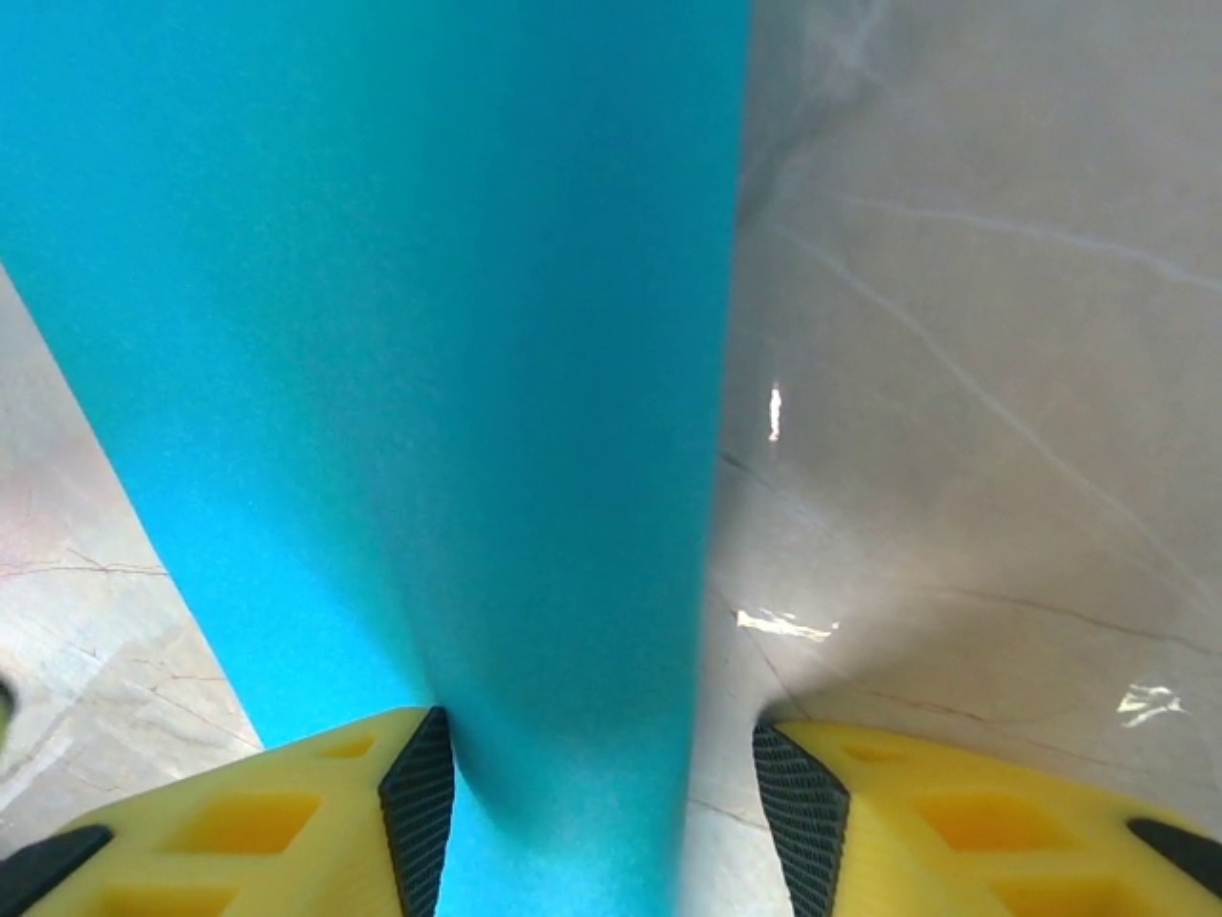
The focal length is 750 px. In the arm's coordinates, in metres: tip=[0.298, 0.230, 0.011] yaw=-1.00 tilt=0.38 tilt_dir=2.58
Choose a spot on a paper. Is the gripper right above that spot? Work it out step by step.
Paper: at (422, 325)
Spot straight below the gripper: (620, 727)
Error right in the picture ≈ -0.020 m
Error up in the picture ≈ 0.052 m
Picture right, in the arm's axes = (cos(yaw), sin(yaw)) = (cos(-1.00), sin(-1.00)) = (0.540, -0.841)
Picture up, in the arm's axes = (-sin(yaw), cos(yaw)) = (0.841, 0.540)
Move = error right · picture right + error up · picture up = -0.020 · (0.540, -0.841) + 0.052 · (0.841, 0.540) = (0.033, 0.045) m
Goal = tip + move = (0.298, 0.230) + (0.033, 0.045) = (0.331, 0.275) m
Length of the move = √(0.033² + 0.045²) = 0.056 m
Lined up (within 0.02 m)? 0.056 ≥ 0.02, so no
